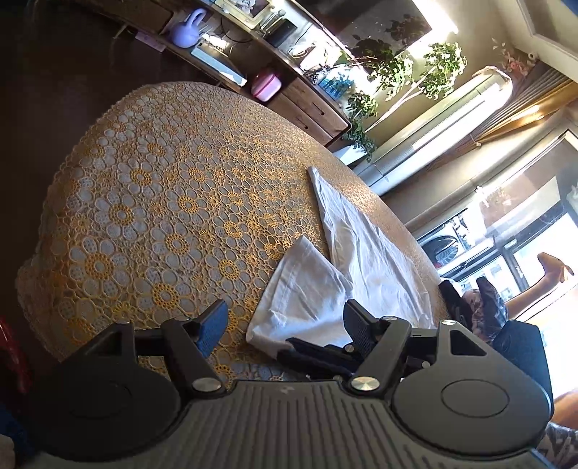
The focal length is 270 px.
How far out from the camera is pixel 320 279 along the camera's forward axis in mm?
290

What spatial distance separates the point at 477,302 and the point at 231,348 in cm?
94.9

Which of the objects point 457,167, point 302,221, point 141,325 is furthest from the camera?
point 457,167

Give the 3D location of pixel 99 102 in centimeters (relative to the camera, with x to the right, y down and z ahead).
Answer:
(-70.7, -52.3, 74.2)

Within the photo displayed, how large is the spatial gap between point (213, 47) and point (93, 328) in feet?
6.006

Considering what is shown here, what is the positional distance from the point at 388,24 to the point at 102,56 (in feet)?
5.600

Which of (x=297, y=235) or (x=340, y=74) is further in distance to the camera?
(x=340, y=74)

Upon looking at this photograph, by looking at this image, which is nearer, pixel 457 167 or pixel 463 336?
pixel 463 336

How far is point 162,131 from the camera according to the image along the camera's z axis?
249 millimetres

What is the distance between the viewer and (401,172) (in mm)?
1870

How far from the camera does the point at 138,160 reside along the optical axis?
0.675 ft

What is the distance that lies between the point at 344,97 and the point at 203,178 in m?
1.837

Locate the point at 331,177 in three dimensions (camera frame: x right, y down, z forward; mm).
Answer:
(97, -133, 560)

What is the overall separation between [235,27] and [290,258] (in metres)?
1.720

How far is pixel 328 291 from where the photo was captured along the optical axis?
29.0 cm

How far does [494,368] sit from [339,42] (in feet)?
6.199

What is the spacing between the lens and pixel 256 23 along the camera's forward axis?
124.5 centimetres

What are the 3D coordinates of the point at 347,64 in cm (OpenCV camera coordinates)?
(42.8, -121.3, 154.7)

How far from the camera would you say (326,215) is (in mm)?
414

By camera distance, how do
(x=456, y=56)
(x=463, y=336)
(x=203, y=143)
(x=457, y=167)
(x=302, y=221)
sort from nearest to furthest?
1. (x=463, y=336)
2. (x=203, y=143)
3. (x=302, y=221)
4. (x=456, y=56)
5. (x=457, y=167)

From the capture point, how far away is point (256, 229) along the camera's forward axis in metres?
0.279

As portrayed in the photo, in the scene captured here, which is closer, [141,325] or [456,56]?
[141,325]

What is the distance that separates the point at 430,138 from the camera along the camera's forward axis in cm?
163.2
